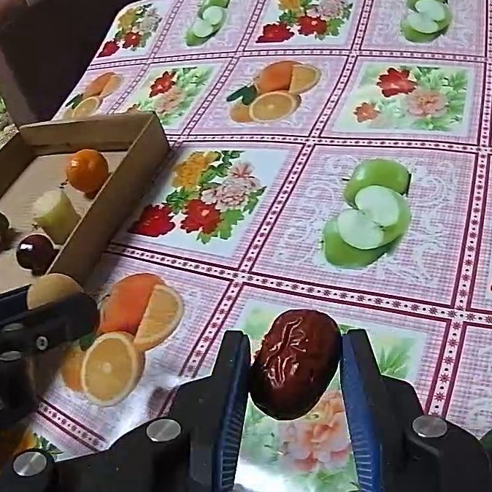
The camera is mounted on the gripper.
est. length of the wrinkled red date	31 mm
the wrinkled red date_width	20 mm
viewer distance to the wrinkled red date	112 mm
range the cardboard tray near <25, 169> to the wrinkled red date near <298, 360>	437 mm
